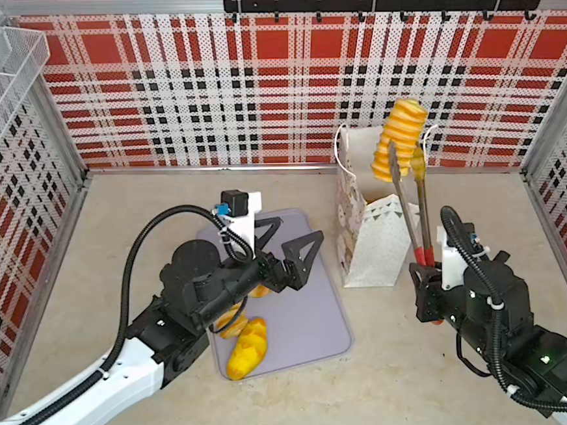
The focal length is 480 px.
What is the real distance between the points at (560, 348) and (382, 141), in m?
0.419
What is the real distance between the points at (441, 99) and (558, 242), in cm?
44.4
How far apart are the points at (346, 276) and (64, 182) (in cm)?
76.6
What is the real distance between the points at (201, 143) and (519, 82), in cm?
77.4
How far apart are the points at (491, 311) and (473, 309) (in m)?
0.036
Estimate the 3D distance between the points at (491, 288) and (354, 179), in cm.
37.0
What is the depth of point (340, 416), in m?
0.849
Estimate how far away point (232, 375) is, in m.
0.874
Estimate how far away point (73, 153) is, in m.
1.206
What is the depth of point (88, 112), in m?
1.139
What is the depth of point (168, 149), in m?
1.245
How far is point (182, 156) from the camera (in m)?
1.262
